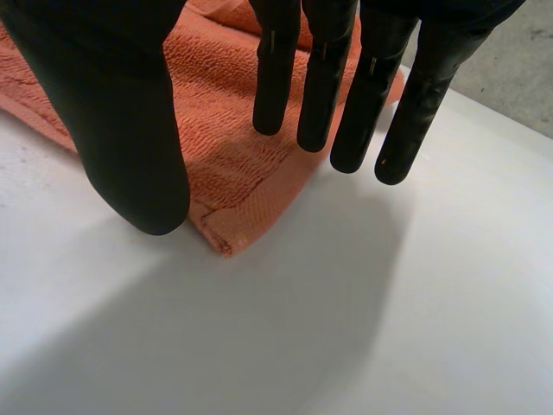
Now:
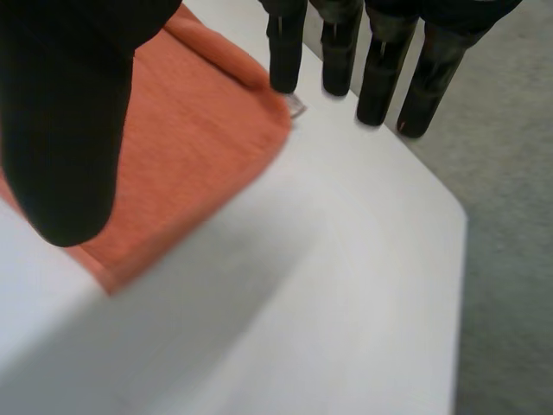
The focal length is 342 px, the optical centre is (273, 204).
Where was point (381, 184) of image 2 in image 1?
[528, 169]
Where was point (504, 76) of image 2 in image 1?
out of view
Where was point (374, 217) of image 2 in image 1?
[550, 212]
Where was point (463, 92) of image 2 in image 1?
out of view
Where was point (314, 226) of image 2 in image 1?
[476, 236]
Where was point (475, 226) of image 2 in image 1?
out of view
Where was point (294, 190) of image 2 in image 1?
[420, 189]
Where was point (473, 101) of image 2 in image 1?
out of view
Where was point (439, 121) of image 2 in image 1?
out of view
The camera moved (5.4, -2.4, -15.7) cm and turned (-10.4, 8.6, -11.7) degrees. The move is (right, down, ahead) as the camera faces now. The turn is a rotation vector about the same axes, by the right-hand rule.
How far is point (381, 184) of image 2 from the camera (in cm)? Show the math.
Match in image 1: (528, 169)
Lens distortion: small
With the camera's turn undone = (528, 169) rotated by (10.4, -8.6, 11.7) degrees = (468, 156)
Shift in x = 468 − 381 = 87 px
Pixels from centre = 468 − 273 = 195 px
Depth = (focal length × move right − pixels from centre × move ahead) / shift = (342 × 5.4 − 195 × (-15.7)) / 87 = (1846.8 − (-3061.5)) / 87 = 4908.3 / 87 = 56.4 cm
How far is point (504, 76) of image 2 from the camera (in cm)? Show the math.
Match in image 1: out of view, so can't triangulate
Estimated depth ≈ 57.0 cm
